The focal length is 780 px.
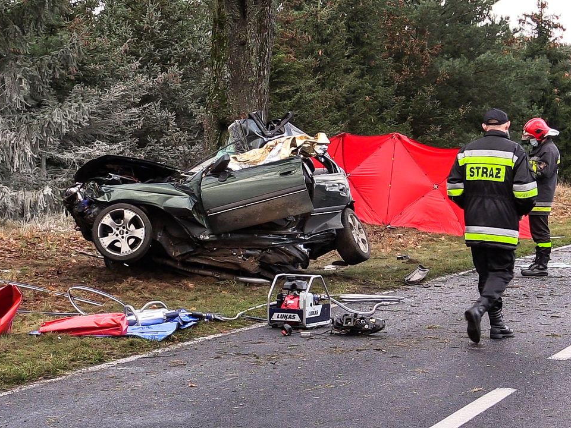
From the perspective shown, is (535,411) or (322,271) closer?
(535,411)

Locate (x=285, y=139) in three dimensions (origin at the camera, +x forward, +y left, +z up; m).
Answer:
(9.90, 0.00, 0.95)

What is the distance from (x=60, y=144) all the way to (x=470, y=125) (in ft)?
66.1

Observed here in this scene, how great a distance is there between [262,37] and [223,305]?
5.47 m

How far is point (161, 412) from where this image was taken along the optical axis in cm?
460

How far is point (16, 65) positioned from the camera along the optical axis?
2079 centimetres

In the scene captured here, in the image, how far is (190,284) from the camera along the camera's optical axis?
9.33 meters

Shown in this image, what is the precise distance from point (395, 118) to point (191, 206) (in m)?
24.5

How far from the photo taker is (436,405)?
4.67 m

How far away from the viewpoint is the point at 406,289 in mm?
9584

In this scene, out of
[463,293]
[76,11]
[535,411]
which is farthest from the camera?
[76,11]

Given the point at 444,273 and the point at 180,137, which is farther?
the point at 180,137

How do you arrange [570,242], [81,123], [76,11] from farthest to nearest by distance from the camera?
[76,11]
[81,123]
[570,242]

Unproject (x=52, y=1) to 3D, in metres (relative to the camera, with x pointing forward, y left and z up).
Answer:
(19.60, 5.84, 5.33)

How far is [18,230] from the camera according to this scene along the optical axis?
47.5ft

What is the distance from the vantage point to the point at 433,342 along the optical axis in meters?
6.48

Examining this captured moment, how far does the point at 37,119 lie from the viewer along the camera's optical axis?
2054 centimetres

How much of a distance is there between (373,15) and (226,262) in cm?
2356

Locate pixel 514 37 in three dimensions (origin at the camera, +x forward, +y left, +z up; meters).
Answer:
(40.04, -11.73, 9.07)

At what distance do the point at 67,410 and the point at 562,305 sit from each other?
5470 mm

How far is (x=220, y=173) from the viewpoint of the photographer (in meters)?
9.39

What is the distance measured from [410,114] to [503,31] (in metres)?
7.01

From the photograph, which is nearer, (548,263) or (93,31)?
(548,263)
